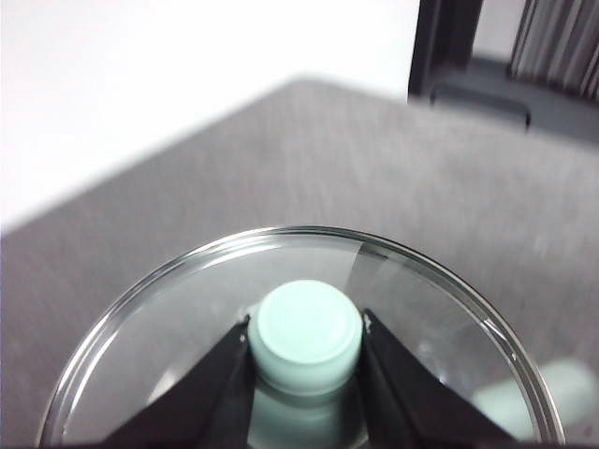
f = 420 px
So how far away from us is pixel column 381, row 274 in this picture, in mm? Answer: around 185 mm
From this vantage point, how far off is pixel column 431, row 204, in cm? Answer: around 55.5 cm
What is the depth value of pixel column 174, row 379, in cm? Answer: around 15.7 cm
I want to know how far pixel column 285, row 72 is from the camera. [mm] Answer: around 849 mm
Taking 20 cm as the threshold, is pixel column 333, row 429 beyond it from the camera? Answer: no
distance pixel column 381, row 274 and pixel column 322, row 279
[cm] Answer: around 2.6 cm
